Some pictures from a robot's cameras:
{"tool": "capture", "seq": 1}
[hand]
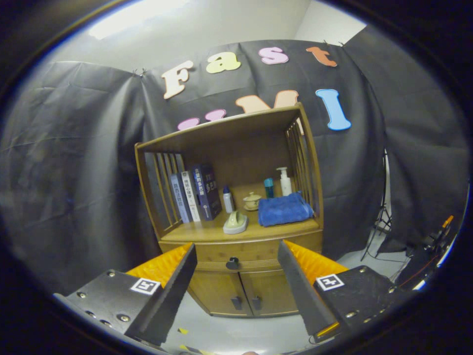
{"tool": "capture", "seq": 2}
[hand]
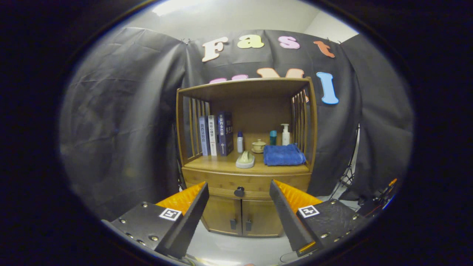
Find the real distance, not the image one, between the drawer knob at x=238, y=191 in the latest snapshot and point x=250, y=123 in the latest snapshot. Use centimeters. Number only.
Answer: 49.4
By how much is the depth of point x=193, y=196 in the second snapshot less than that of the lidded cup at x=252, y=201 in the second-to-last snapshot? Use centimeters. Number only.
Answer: 57.2
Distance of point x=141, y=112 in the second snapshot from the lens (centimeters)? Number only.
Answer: 52.0
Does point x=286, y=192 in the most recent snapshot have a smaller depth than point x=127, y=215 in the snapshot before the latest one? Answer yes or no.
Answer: Yes.
